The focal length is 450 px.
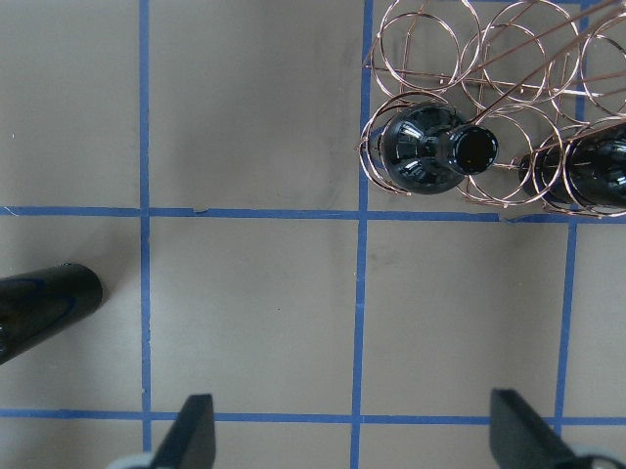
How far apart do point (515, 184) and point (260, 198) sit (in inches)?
11.21

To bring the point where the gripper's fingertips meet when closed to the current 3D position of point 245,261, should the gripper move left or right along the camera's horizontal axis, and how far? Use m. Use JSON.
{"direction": "left", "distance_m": 0.091}

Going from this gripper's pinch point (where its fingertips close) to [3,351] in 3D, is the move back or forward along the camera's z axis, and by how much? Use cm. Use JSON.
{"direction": "forward", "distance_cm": 20.0}

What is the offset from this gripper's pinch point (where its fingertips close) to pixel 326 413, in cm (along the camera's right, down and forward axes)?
(0.1, 15.2, 37.1)

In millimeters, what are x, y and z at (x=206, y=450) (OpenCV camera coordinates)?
(-32, 65, 136)

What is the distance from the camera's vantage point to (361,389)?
1.735ft

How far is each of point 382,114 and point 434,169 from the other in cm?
19.1

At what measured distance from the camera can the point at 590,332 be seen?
0.523 m

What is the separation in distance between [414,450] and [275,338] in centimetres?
21.2

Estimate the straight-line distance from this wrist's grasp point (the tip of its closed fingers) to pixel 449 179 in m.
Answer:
0.223

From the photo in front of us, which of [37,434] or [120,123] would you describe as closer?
[120,123]

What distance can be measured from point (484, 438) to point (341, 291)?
24.4 centimetres

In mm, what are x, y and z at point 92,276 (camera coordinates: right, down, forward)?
(-250, 47, 510)

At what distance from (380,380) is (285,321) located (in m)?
0.131

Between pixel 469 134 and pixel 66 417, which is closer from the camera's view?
pixel 469 134

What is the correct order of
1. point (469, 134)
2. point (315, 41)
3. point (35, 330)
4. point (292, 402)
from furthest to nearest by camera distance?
point (292, 402), point (315, 41), point (35, 330), point (469, 134)

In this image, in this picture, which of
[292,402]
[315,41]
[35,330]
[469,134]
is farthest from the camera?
[292,402]

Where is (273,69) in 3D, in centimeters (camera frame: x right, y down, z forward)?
(-4.5, -18.0, 49.5)

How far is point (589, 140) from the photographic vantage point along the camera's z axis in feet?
1.233

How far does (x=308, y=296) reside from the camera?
1.703 ft

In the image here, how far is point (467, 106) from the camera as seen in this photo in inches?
19.62

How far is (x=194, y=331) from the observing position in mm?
523

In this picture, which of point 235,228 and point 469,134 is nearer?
point 469,134

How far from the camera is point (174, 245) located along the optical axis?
0.514 m

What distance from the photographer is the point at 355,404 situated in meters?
0.530

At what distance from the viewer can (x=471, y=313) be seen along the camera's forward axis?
521mm

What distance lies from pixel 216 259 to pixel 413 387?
0.889 ft
